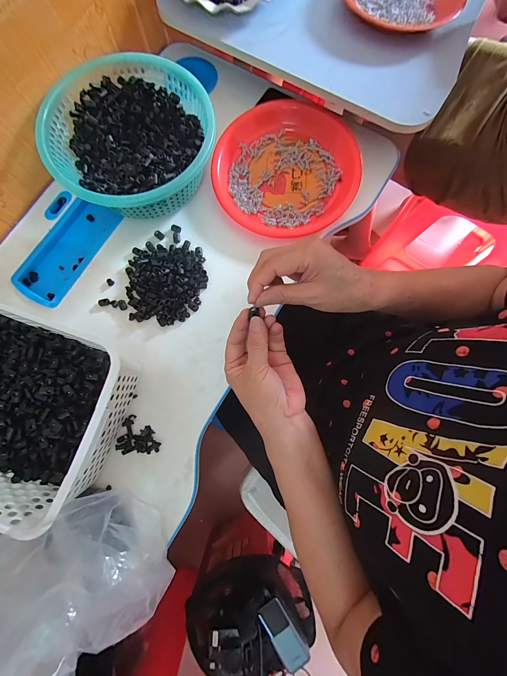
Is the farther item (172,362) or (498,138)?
(498,138)

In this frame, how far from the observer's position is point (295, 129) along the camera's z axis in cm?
47.5

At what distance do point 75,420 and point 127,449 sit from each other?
0.08m

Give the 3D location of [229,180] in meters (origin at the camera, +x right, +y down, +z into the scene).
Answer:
(-0.040, -0.260, 0.470)

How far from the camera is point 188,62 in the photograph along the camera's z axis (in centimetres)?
55.1

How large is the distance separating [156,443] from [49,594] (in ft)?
0.56

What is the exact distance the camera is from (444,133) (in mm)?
640

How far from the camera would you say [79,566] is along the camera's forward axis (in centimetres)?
29.5

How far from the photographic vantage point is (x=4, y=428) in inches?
13.55

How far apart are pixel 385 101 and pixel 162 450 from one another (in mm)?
644

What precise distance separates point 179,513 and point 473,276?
0.47 meters

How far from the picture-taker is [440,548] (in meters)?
0.17

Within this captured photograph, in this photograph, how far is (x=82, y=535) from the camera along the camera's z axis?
1.089 ft

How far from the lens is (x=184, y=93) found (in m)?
0.44

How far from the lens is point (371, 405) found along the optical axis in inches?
10.98

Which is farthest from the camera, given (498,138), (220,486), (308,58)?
(220,486)

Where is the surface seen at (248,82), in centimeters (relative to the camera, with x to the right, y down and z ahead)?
(-1.0, -49.3, 54.9)

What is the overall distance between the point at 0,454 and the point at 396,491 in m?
0.43

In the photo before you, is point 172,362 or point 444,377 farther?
point 172,362

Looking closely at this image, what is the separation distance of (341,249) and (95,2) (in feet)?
2.97

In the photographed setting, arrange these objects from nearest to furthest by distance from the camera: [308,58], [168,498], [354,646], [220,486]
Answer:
[354,646], [168,498], [308,58], [220,486]

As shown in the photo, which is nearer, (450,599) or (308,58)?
(450,599)

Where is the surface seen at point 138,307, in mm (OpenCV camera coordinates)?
(-174, -46, 431)
